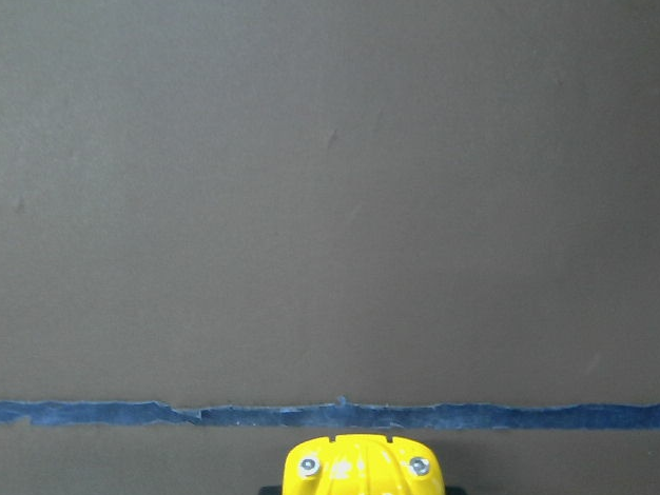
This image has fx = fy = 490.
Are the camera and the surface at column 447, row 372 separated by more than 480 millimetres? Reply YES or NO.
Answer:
NO
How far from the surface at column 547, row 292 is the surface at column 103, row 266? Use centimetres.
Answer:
About 17.6 centimetres
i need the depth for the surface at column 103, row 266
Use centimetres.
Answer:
About 19.6 centimetres
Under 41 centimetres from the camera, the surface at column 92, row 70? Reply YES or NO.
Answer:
YES
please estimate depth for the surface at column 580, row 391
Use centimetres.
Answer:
About 19.1 centimetres
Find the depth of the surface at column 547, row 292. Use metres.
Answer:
About 0.193 metres
